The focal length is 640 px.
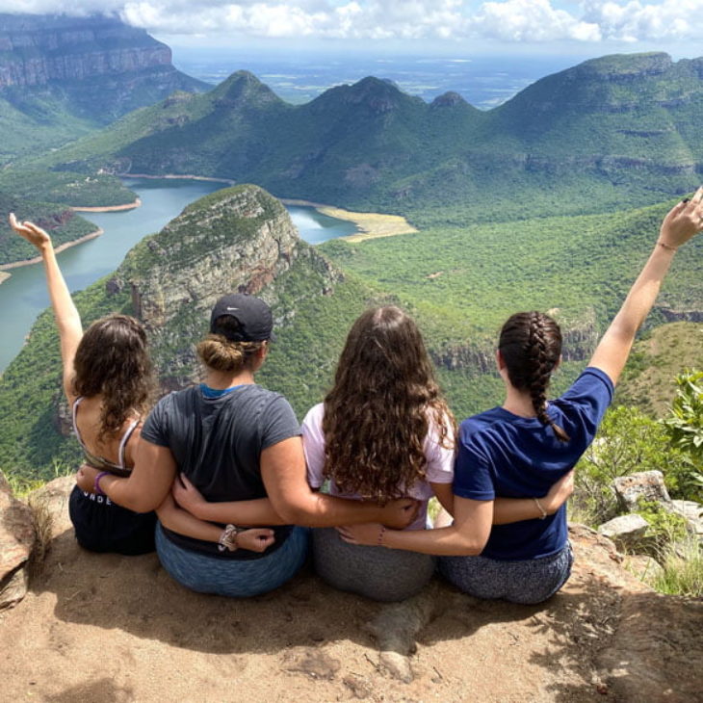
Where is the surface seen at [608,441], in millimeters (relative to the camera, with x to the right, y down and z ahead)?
(4717, 1655, 11750)

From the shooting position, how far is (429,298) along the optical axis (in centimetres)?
7138

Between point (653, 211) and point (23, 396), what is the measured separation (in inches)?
2763

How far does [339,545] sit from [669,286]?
2407 inches

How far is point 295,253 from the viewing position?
58.1 m

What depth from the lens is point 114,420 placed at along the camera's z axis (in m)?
4.35

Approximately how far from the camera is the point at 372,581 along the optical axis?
4.28m

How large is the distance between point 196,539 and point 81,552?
54.9 inches

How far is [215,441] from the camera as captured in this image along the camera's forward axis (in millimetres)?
3854

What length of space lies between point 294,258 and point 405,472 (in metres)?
55.3

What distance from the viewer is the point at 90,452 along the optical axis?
455 cm

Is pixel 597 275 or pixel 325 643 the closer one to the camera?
pixel 325 643

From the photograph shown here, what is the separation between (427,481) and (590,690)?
1549 mm

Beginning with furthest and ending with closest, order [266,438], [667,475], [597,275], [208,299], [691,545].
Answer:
1. [597,275]
2. [208,299]
3. [667,475]
4. [691,545]
5. [266,438]

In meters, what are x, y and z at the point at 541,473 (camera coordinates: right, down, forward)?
(1.15, 0.74, 3.87)

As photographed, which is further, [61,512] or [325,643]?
[61,512]

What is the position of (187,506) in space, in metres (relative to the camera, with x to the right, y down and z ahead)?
(-1.04, 0.98, 4.06)

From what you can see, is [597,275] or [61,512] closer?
[61,512]

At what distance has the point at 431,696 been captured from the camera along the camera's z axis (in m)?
3.70

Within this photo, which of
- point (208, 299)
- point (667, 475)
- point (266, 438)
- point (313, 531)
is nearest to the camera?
point (266, 438)

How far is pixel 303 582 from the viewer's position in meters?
4.62

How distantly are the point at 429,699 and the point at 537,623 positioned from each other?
105cm

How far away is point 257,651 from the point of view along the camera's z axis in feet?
13.0
